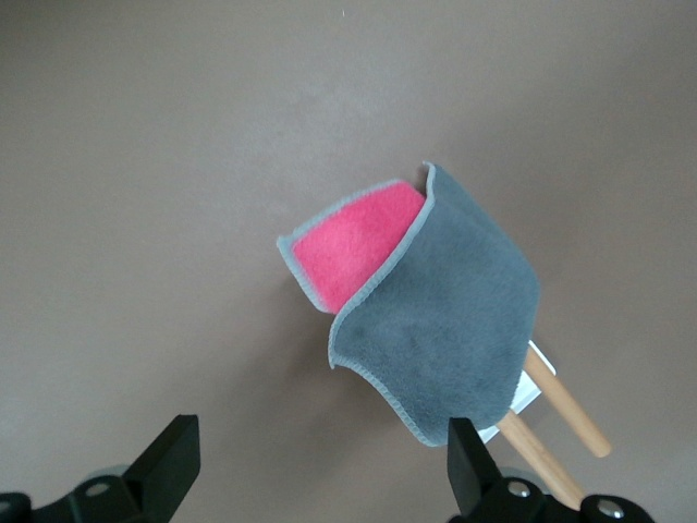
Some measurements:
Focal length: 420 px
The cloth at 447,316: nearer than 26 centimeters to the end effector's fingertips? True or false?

True

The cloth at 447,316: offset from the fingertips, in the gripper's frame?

Right: 6.4 centimeters, up: 2.7 centimeters, forward: 7.6 centimeters

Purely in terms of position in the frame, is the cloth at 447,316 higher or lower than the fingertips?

Higher

